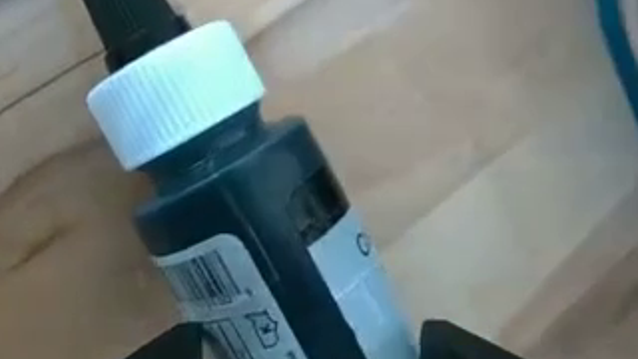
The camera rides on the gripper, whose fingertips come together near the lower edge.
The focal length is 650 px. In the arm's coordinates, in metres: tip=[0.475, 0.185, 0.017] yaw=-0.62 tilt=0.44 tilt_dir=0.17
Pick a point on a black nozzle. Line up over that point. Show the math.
Black nozzle: pixel (138, 22)
Where the gripper would land: (316, 343)
Error right in the picture ≈ -0.030 m
Error up in the picture ≈ 0.052 m
Picture right, in the arm's axes = (cos(yaw), sin(yaw)) = (cos(-0.62), sin(-0.62)) = (0.814, -0.581)
Picture up, in the arm's axes = (-sin(yaw), cos(yaw)) = (0.581, 0.814)
Move = error right * picture right + error up * picture up = -0.030 * (0.814, -0.581) + 0.052 * (0.581, 0.814) = (0.006, 0.060) m
New position = tip + move = (0.475, 0.185) + (0.006, 0.060) = (0.481, 0.245) m
Length of the move = sqrt(0.006^2 + 0.060^2) = 0.060 m
Already lined up (within 0.02 m)? 0.060 >= 0.02, so no
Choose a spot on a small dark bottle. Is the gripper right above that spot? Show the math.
Small dark bottle: pixel (248, 226)
Where the gripper would land: (316, 343)
Error right in the picture ≈ -0.016 m
Error up in the picture ≈ 0.021 m
Picture right, in the arm's axes = (cos(yaw), sin(yaw)) = (cos(-0.62), sin(-0.62)) = (0.814, -0.581)
Picture up, in the arm's axes = (-sin(yaw), cos(yaw)) = (0.581, 0.814)
Move = error right * picture right + error up * picture up = -0.016 * (0.814, -0.581) + 0.021 * (0.581, 0.814) = (-0.001, 0.026) m
New position = tip + move = (0.475, 0.185) + (-0.001, 0.026) = (0.474, 0.211) m
Length of the move = sqrt((-0.001)^2 + 0.026^2) = 0.026 m
Lined up (within 0.02 m)? 0.026 >= 0.02, so no
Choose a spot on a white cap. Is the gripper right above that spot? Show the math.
White cap: pixel (192, 82)
Where the gripper would land: (316, 343)
Error right in the picture ≈ -0.023 m
Error up in the picture ≈ 0.041 m
Picture right, in the arm's axes = (cos(yaw), sin(yaw)) = (cos(-0.62), sin(-0.62)) = (0.814, -0.581)
Picture up, in the arm's axes = (-sin(yaw), cos(yaw)) = (0.581, 0.814)
Move = error right * picture right + error up * picture up = -0.023 * (0.814, -0.581) + 0.041 * (0.581, 0.814) = (0.005, 0.047) m
New position = tip + move = (0.475, 0.185) + (0.005, 0.047) = (0.480, 0.232) m
Length of the move = sqrt(0.005^2 + 0.047^2) = 0.047 m
Lined up (within 0.02 m)? 0.047 >= 0.02, so no
